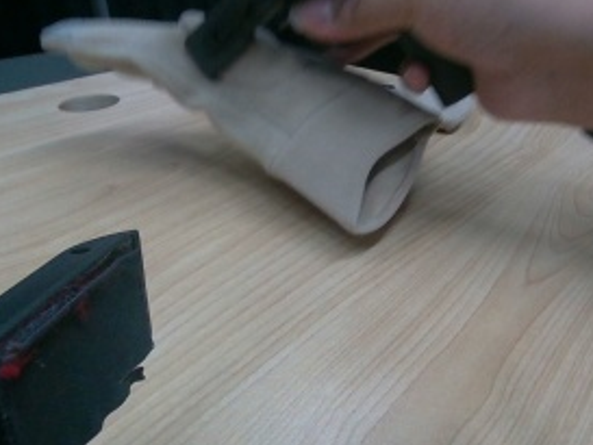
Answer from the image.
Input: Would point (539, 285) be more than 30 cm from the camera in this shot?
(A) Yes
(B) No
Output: B
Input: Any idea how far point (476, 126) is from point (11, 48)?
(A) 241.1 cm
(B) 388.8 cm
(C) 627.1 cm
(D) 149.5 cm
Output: D
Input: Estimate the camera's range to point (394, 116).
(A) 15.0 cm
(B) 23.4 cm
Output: B
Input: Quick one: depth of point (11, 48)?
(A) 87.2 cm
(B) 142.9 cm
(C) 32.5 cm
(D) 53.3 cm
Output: B
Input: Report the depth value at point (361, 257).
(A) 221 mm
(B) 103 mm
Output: A
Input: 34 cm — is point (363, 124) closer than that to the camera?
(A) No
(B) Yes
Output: B
